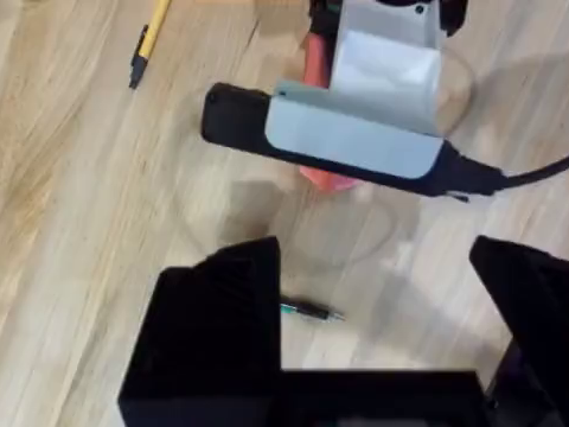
Query: Say whether the yellow pen at <148, 43> sits closer to the lens than point <369, 102> does.
Result: nope
Query: I'd like the distance from the camera to point <531, 406>. Tell me briefly.
Result: 43 cm or so.
Query: Determine whether point <30, 106> is positioned at a distance of less than 20 cm from the camera.
Result: nope
Query: i need the depth for point <24, 136>
Tell me briefly.
Result: 45 cm from the camera.
